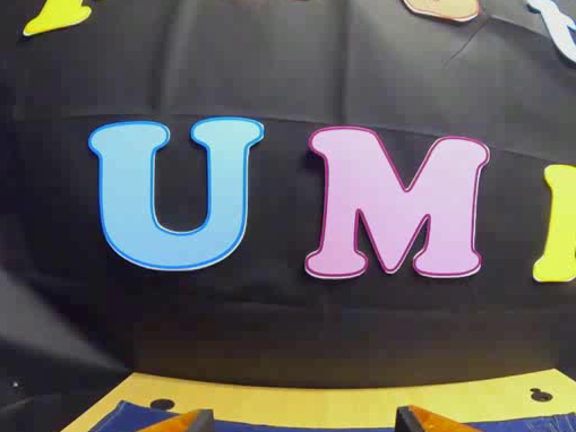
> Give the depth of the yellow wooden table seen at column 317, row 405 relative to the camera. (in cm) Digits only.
68.1
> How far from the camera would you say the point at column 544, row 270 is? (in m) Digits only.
0.727
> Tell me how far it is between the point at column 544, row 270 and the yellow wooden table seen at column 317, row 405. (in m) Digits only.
0.662
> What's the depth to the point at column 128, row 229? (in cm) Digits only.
72.4
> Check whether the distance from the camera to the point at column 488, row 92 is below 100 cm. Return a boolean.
true
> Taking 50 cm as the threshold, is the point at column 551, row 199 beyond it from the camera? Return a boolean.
true
